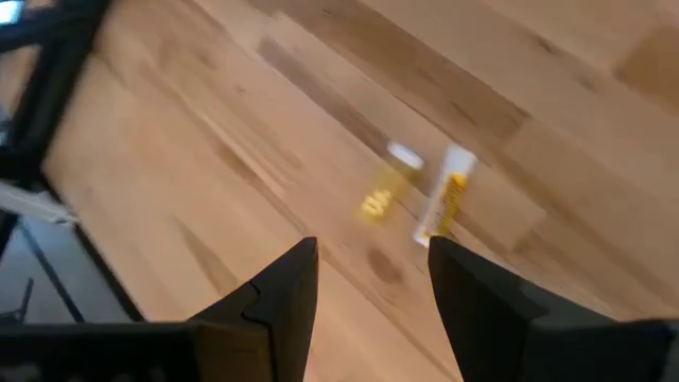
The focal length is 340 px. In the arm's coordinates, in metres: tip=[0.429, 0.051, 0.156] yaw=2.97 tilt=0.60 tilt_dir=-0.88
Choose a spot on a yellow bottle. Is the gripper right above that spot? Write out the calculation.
Yellow bottle: at (378, 198)
Going straight down, the gripper lands at: (461, 219)
Gap right in the image ≈ -0.062 m
Gap up in the image ≈ 0.015 m
Image right, in the arm's axes = (cos(yaw), sin(yaw)) = (cos(2.97), sin(2.97)) = (-0.985, 0.171)
Image up, in the arm's axes = (-sin(yaw), cos(yaw)) = (-0.171, -0.985)
Move = gap right * image right + gap up * image up = -0.062 * (-0.985, 0.171) + 0.015 * (-0.171, -0.985) = (0.059, -0.025) m
Goal = tip + move = (0.429, 0.051) + (0.059, -0.025) = (0.488, 0.026) m
Length of the move = sqrt(0.059^2 + (-0.025)^2) = 0.064 m
Lined up (within 0.02 m)? 0.064 >= 0.02, so no
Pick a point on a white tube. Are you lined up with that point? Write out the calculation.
White tube: at (446, 195)
Going straight down, the gripper lands at: (461, 219)
Gap right in the image ≈ -0.009 m
Gap up in the image ≈ 0.018 m
Image right, in the arm's axes = (cos(yaw), sin(yaw)) = (cos(2.97), sin(2.97)) = (-0.985, 0.171)
Image up, in the arm's axes = (-sin(yaw), cos(yaw)) = (-0.171, -0.985)
Move = gap right * image right + gap up * image up = -0.009 * (-0.985, 0.171) + 0.018 * (-0.171, -0.985) = (0.006, -0.019) m
Goal = tip + move = (0.429, 0.051) + (0.006, -0.019) = (0.435, 0.032) m
Length of the move = sqrt(0.006^2 + (-0.019)^2) = 0.01992 m
Lined up (within 0.02 m)? 0.01992 < 0.02, so yes
